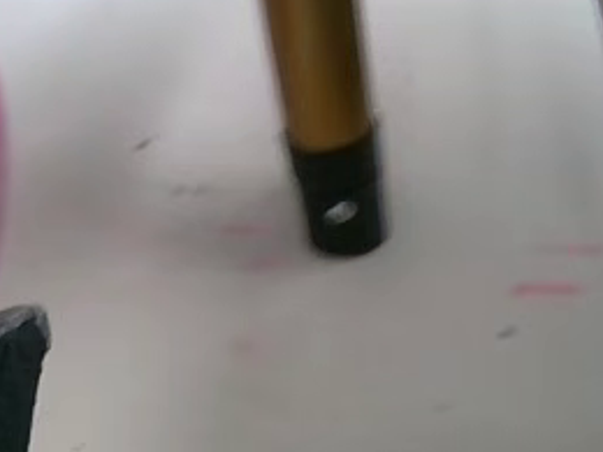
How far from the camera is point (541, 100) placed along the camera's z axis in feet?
1.154

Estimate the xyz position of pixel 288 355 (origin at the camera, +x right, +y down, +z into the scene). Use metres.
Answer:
(-0.004, 0.036, 0.257)

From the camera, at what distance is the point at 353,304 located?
272 millimetres

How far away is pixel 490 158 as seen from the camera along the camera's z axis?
324 millimetres

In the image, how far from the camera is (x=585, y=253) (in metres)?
0.283

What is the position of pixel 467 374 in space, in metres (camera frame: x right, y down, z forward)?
(0.045, 0.040, 0.248)

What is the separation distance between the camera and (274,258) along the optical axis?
0.948 feet

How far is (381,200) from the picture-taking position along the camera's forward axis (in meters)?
0.280

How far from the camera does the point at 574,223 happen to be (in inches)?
11.58

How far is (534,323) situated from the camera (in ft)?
0.859

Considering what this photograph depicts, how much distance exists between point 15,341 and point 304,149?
0.177 meters

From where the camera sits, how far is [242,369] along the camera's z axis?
254mm

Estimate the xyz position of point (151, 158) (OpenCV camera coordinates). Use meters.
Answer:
(-0.055, -0.024, 0.333)
